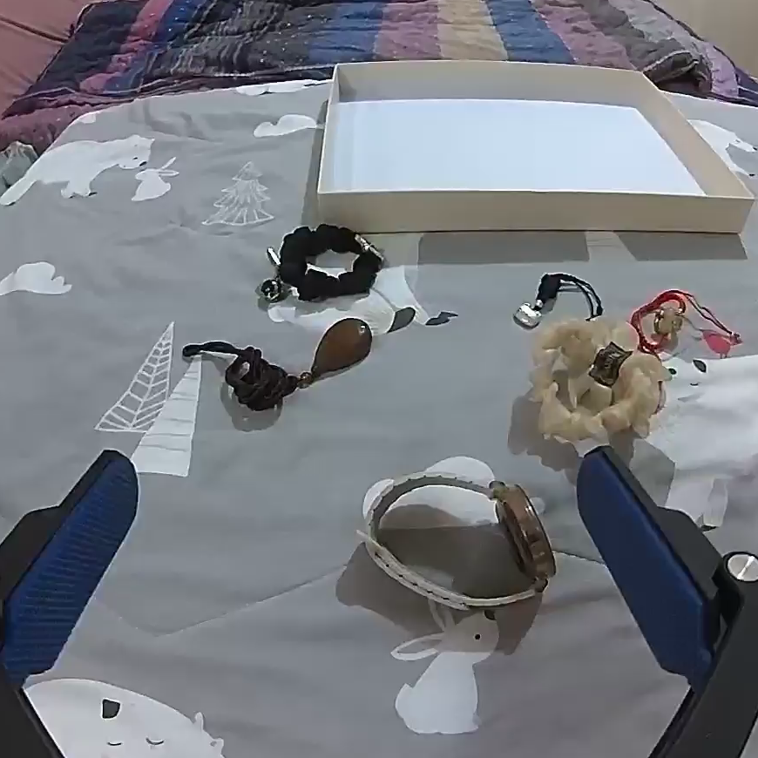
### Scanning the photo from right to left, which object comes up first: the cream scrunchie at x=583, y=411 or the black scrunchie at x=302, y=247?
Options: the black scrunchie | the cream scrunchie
the cream scrunchie

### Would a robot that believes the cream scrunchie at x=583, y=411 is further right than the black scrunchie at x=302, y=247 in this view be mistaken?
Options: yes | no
no

